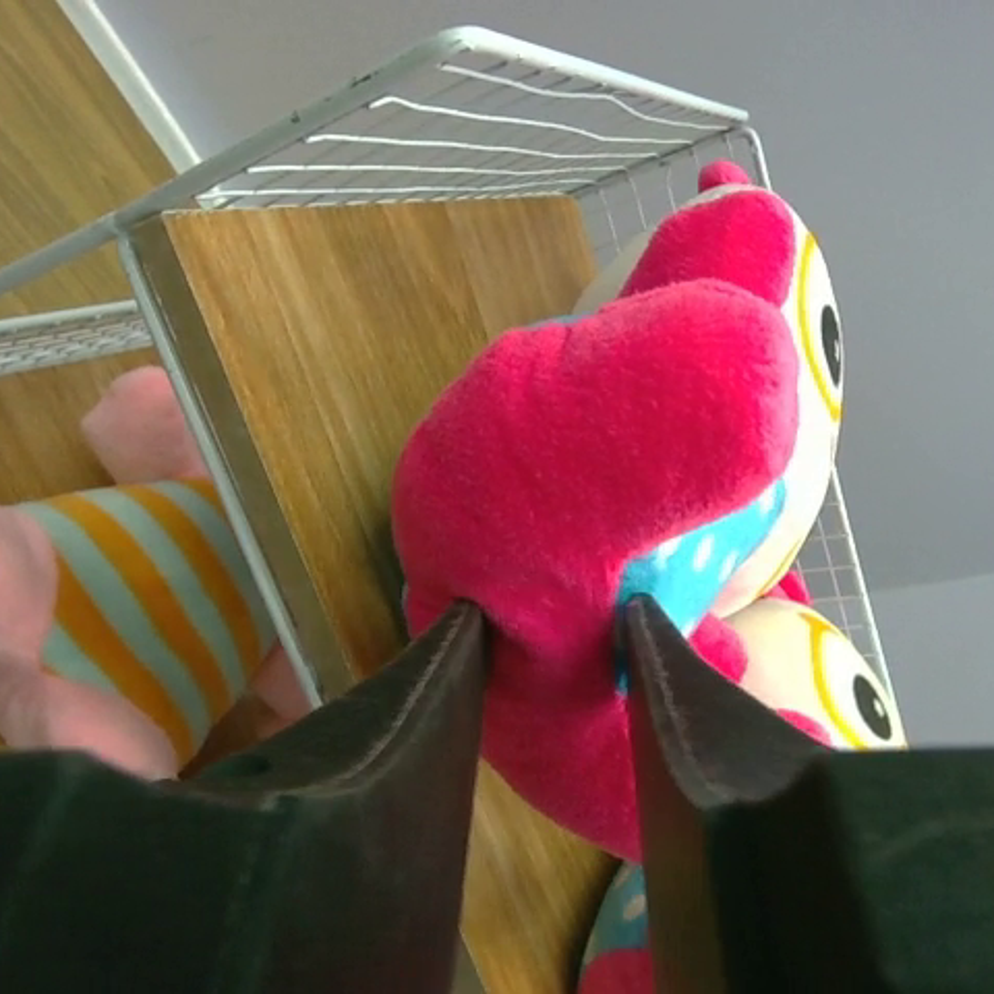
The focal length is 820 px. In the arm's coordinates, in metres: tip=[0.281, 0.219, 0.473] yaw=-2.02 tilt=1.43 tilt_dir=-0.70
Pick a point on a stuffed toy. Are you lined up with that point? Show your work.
Stuffed toy: pixel (100, 616)
Going straight down, the gripper lands at: (82, 688)
Error right in the image ≈ 0.001 m
Error up in the image ≈ 0.021 m
Image right, in the arm's axes = (cos(yaw), sin(yaw)) = (cos(-2.02), sin(-2.02)) = (-0.434, -0.901)
Image up, in the arm's axes = (-sin(yaw), cos(yaw)) = (0.901, -0.434)
Move = error right × image right + error up × image up = 0.001 × (-0.434, -0.901) + 0.021 × (0.901, -0.434) = (0.018, -0.010) m
Target = tip + move = (0.281, 0.219) + (0.018, -0.010) = (0.299, 0.209) m
Length of the move = √(0.018² + (-0.010)²) = 0.021 m
Lined up (within 0.02 m)? 0.021 ≥ 0.02, so no
